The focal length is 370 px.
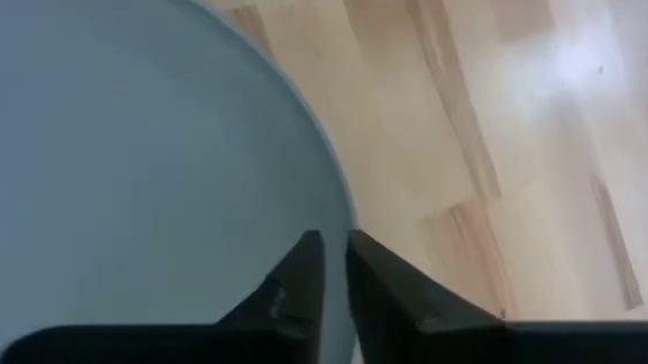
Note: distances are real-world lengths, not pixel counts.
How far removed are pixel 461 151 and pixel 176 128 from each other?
0.472ft

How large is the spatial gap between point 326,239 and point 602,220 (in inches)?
6.87

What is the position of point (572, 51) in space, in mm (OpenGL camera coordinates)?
(148, 78, -226)

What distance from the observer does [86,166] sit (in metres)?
0.147

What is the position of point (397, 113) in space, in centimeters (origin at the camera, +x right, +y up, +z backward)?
(3.8, 3.5, -19.4)

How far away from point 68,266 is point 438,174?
0.175 metres

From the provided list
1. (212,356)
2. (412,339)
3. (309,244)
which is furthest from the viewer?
(309,244)

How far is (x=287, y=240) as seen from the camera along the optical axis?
167 millimetres

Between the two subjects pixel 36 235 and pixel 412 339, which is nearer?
pixel 412 339

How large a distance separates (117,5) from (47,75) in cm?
4.0

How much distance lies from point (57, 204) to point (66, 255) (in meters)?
0.020

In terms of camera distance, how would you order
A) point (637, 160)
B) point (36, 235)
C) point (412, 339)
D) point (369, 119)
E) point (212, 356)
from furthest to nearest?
1. point (637, 160)
2. point (369, 119)
3. point (36, 235)
4. point (412, 339)
5. point (212, 356)

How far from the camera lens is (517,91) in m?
0.215

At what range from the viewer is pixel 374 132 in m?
0.190

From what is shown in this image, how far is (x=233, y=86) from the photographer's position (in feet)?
0.538

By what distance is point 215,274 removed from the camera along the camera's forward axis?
159 mm

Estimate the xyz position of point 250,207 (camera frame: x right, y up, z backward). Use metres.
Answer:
(-0.032, -0.011, -0.164)

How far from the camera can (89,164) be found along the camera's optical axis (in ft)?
0.485

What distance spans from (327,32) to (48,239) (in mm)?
153

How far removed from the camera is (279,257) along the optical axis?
16.6 cm

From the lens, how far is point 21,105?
14.2cm

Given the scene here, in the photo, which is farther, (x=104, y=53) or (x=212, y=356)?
(x=104, y=53)

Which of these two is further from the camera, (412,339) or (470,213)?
(470,213)
